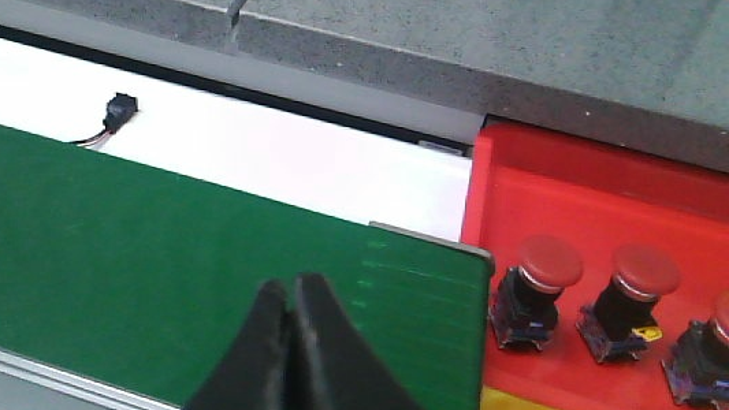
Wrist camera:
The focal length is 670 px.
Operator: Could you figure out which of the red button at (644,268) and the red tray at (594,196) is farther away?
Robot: the red tray
